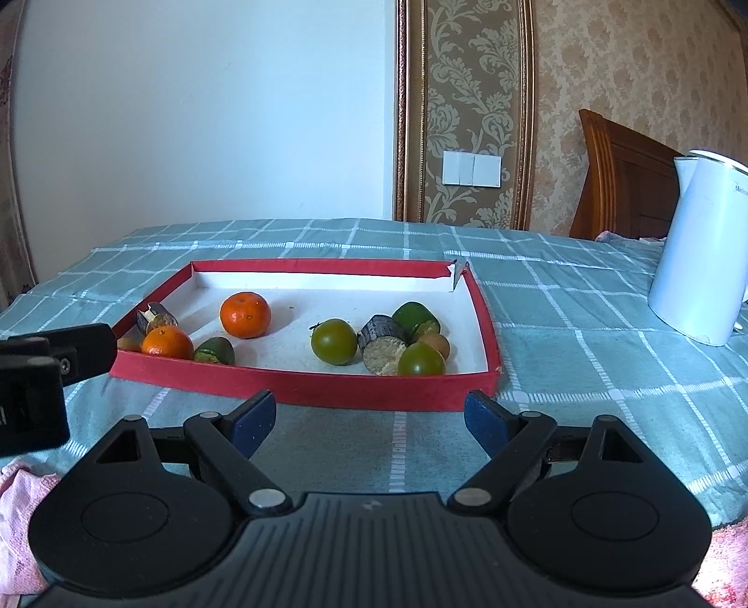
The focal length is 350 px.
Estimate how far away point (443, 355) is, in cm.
25.5
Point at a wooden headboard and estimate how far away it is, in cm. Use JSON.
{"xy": [629, 193], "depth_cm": 87.8}
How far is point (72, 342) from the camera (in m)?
0.08
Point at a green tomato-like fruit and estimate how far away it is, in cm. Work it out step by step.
Location: (333, 338)
Edge pixels: (334, 318), (334, 364)
Apparent size = 364 - 318 = 46 px
Physical size ≈ 3.4 cm
Depth = focal length × physical size / apparent size = 350 × 3.4 / 46 = 25.9 cm
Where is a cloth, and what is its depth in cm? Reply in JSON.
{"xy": [585, 349], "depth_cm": 28.4}
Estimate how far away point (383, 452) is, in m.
0.20
